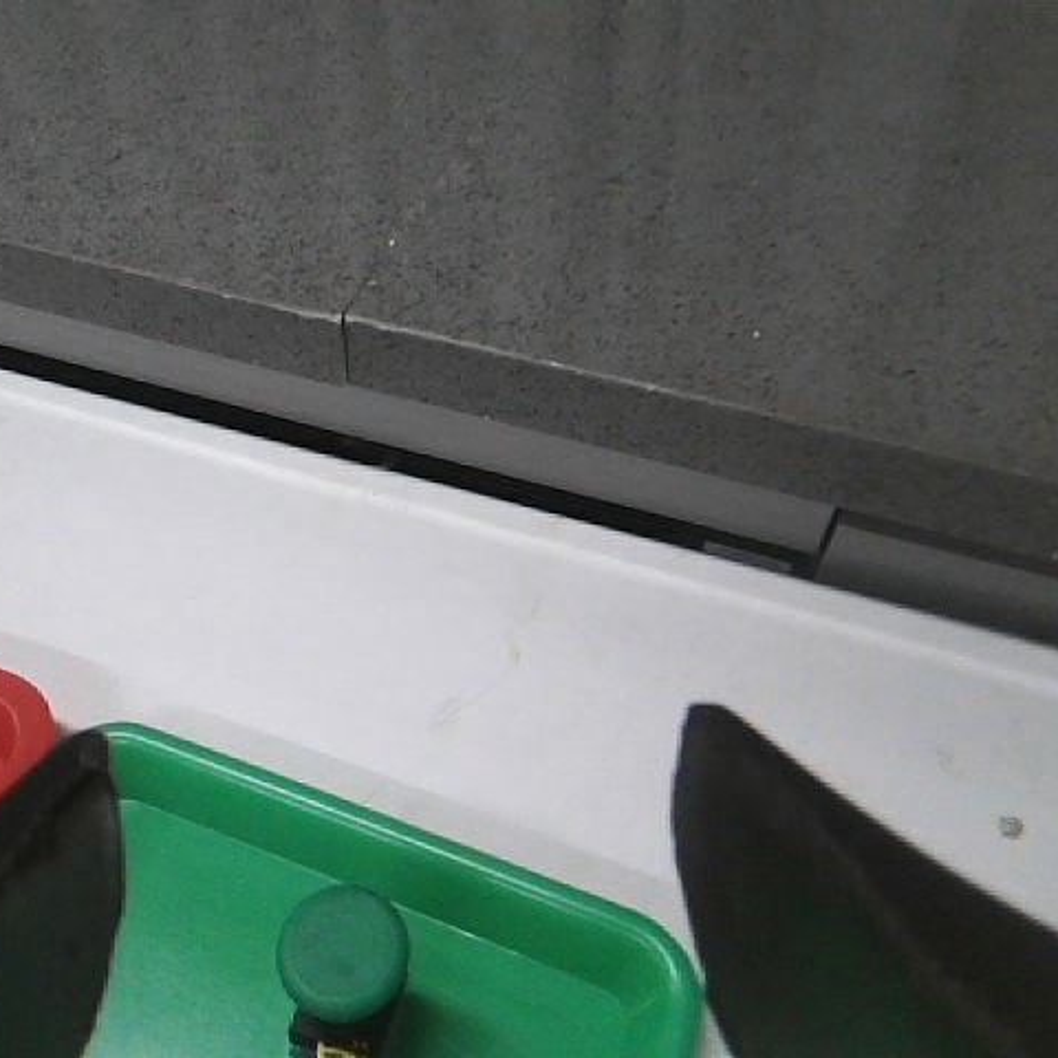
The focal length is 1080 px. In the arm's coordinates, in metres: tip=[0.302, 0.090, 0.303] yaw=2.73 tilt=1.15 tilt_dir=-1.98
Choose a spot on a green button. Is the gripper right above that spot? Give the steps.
Green button: pixel (342, 946)
Going straight down, the gripper lands: below the picture
Gap right in the picture ≈ -0.019 m
Gap up in the picture ≈ 0.074 m
Picture right, in the arm's axes = (cos(yaw), sin(yaw)) = (cos(2.73), sin(2.73)) = (-0.916, 0.400)
Picture up, in the arm's axes = (-sin(yaw), cos(yaw)) = (-0.400, -0.916)
Move = gap right × picture right + gap up × picture up = -0.019 × (-0.916, 0.400) + 0.074 × (-0.400, -0.916) = (-0.012, -0.075) m
New position = tip + move = (0.302, 0.090) + (-0.012, -0.075) = (0.290, 0.015) m
Length of the move = √((-0.012)² + (-0.075)²) = 0.076 m
Lined up (within 0.02 m)? 0.076 ≥ 0.02, so no
